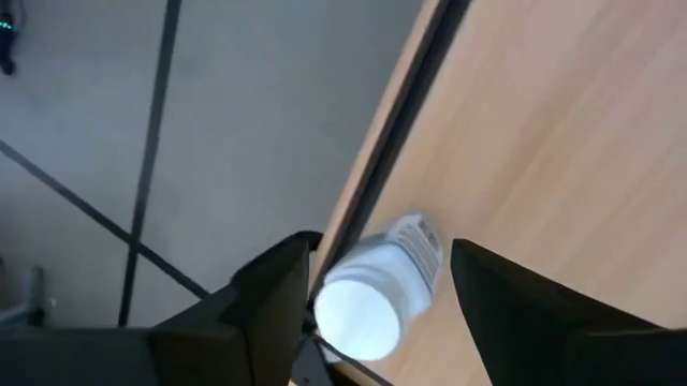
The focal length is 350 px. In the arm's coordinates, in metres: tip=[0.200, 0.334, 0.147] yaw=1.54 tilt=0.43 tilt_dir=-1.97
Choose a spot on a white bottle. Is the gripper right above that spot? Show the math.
White bottle: pixel (376, 294)
Going straight down, the gripper lands at: (433, 197)
Gap right in the picture ≈ -0.009 m
Gap up in the picture ≈ -0.026 m
Picture right, in the arm's axes = (cos(yaw), sin(yaw)) = (cos(1.54), sin(1.54)) = (0.031, 1.000)
Picture up, in the arm's axes = (-sin(yaw), cos(yaw)) = (-1.000, 0.031)
Move = gap right · picture right + gap up · picture up = -0.009 · (0.031, 1.000) + (-0.026) · (-1.000, 0.031) = (0.026, -0.010) m
New position = tip + move = (0.200, 0.334) + (0.026, -0.010) = (0.226, 0.324) m
Length of the move = √(0.026² + (-0.010)²) = 0.028 m
Lined up (within 0.02 m)? 0.028 ≥ 0.02, so no
